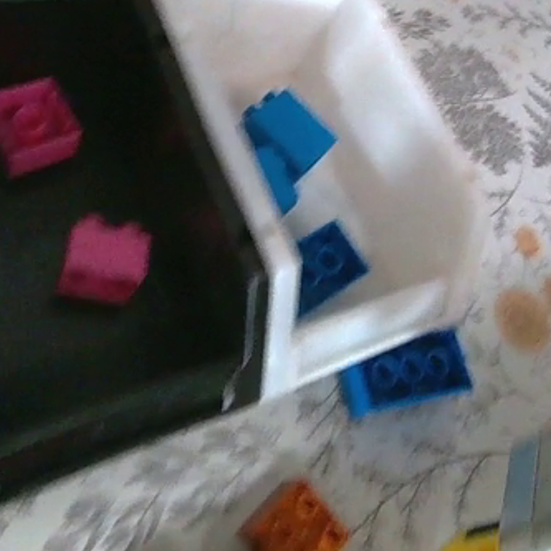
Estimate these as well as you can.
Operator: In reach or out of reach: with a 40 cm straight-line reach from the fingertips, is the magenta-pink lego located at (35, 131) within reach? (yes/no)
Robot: Yes
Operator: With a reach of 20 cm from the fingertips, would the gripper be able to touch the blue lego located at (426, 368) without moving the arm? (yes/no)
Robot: No
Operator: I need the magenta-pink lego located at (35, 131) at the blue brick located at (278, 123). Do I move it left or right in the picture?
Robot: Right
